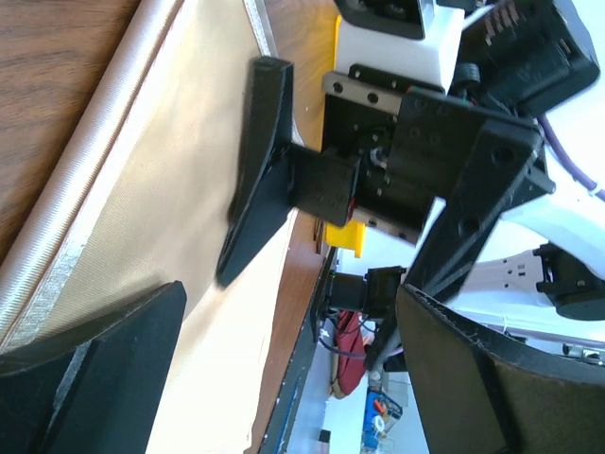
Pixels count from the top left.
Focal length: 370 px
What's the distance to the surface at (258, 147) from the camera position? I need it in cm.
Around 19.4 centimeters
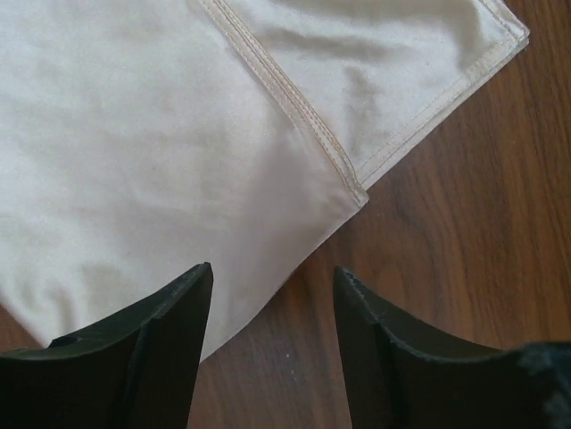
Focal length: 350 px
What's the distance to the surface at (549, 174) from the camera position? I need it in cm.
Around 18.4 centimeters
